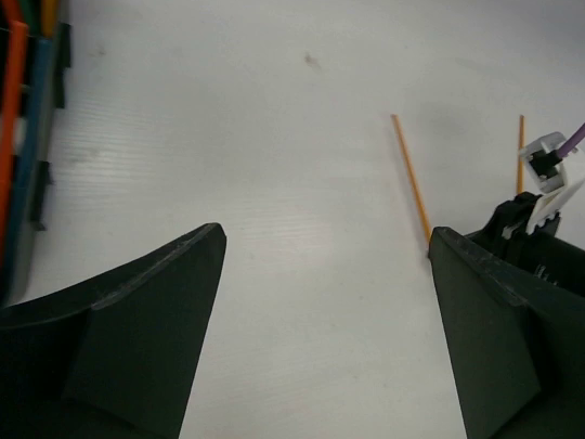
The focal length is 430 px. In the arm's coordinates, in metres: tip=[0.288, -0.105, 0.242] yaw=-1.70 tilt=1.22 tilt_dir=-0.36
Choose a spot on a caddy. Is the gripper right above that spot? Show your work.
Caddy: pixel (40, 195)
Where the gripper would land: (183, 269)
Gap right in the image ≈ -0.098 m
Gap up in the image ≈ 0.035 m
Image right, in the arm's axes = (cos(yaw), sin(yaw)) = (cos(-1.70), sin(-1.70)) = (-0.129, -0.992)
Image up, in the arm's axes = (-sin(yaw), cos(yaw)) = (0.992, -0.129)
Move = gap right × image right + gap up × image up = -0.098 × (-0.129, -0.992) + 0.035 × (0.992, -0.129) = (0.047, 0.093) m
Target = tip + move = (0.288, -0.105) + (0.047, 0.093) = (0.335, -0.012) m
Length of the move = √(0.047² + 0.093²) = 0.104 m
Lined up (within 0.02 m)? 0.104 ≥ 0.02, so no
